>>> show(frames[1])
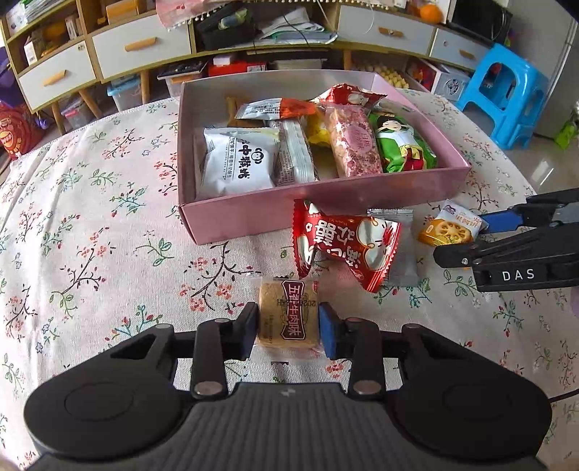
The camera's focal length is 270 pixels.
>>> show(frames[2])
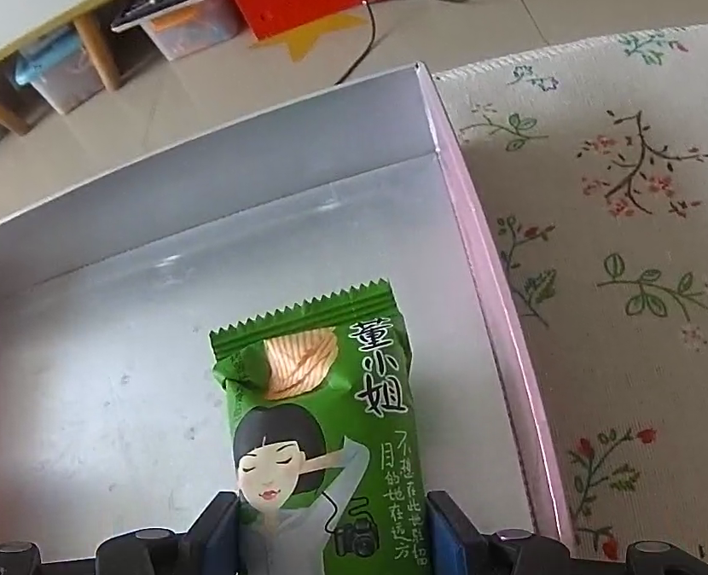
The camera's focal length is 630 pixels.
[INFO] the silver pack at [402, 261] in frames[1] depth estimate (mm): 179
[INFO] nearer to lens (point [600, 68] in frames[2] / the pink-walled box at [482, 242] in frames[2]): pink-walled box at [482, 242] in frames[2]
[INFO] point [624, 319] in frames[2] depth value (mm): 188
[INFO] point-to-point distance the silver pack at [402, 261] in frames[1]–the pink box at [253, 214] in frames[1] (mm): 109
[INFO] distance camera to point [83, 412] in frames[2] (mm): 232
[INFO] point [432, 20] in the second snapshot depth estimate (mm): 852
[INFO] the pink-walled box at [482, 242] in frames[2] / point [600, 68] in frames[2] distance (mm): 140
